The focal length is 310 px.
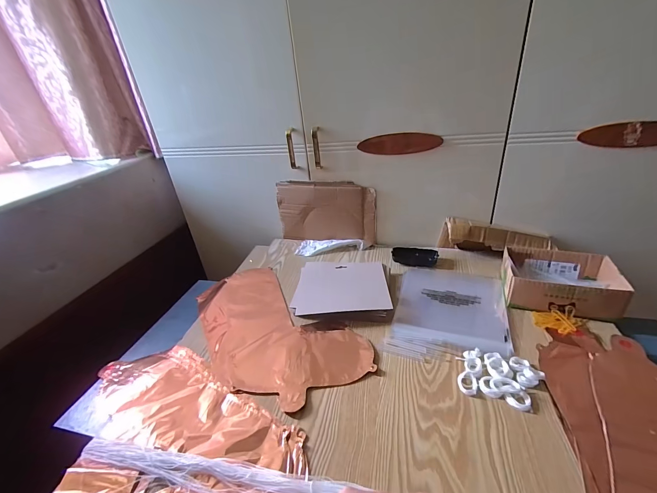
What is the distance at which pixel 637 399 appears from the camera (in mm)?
429

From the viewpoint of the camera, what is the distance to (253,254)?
0.89m

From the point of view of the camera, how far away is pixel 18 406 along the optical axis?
2.028ft

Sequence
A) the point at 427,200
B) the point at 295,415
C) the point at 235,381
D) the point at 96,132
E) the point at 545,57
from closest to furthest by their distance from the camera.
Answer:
the point at 295,415 → the point at 235,381 → the point at 545,57 → the point at 427,200 → the point at 96,132

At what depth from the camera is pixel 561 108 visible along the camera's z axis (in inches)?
25.18

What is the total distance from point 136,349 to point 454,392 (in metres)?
0.61

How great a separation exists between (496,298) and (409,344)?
27.6 cm

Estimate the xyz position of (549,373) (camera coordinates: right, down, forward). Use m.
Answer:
(0.347, 0.199, 0.481)

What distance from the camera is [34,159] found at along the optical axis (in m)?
1.26

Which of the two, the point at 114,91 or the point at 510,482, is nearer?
the point at 510,482

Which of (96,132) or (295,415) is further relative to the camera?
(96,132)

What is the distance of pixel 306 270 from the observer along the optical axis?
747 millimetres

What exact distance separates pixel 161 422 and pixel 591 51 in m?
1.00

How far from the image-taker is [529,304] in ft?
1.97

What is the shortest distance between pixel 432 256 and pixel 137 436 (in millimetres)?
684

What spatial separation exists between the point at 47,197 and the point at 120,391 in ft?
1.88

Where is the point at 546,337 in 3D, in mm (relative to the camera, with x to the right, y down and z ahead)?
(383, 159, 540)

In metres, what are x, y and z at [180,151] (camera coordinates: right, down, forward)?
(-0.496, -0.318, 1.027)

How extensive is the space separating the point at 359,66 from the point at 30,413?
3.400 ft

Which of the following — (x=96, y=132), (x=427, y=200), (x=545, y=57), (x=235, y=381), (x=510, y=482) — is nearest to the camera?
(x=510, y=482)

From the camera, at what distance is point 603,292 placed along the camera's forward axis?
53.7 centimetres

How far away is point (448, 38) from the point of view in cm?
64.9

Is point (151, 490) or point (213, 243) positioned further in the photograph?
point (213, 243)
